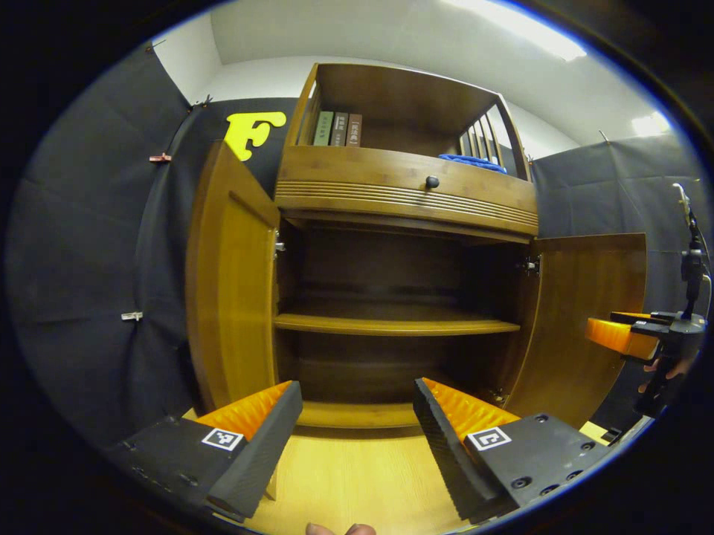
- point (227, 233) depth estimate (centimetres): 16.8
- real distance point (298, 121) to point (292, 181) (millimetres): 207
